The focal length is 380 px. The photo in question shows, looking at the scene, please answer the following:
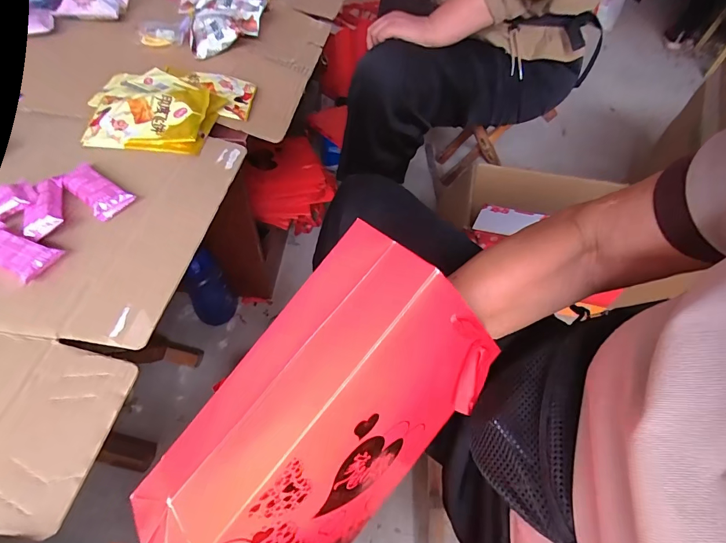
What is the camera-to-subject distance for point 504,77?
777mm

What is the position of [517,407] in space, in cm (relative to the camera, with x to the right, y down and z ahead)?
(12.8, 11.3, 31.3)

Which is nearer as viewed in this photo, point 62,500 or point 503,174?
point 62,500

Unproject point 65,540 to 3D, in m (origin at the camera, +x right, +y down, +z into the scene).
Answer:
(-0.448, 0.407, 0.569)

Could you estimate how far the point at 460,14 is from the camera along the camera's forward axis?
67.4 centimetres

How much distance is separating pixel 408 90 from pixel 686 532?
2.320 ft

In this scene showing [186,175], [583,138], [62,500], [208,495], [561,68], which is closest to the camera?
[208,495]

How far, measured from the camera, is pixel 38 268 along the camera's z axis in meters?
0.364

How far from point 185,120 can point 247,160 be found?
422 mm

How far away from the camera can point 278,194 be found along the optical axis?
0.900 meters

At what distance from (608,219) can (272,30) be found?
2.376ft

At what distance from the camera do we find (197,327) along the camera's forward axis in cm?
87.4

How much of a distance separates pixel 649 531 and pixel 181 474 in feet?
0.835

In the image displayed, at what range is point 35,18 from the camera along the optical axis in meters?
0.704

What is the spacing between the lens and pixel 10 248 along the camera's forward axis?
365 mm

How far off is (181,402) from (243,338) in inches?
6.90

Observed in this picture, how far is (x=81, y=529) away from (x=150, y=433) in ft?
0.565

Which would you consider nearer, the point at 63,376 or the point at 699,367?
the point at 699,367

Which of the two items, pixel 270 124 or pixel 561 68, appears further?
pixel 561 68

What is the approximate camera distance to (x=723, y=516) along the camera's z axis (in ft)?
0.537

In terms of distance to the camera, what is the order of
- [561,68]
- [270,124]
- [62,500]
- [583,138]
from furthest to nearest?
[583,138]
[561,68]
[270,124]
[62,500]

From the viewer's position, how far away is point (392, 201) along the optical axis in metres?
0.450

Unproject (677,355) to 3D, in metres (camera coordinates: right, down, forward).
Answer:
(0.157, 0.042, 0.189)
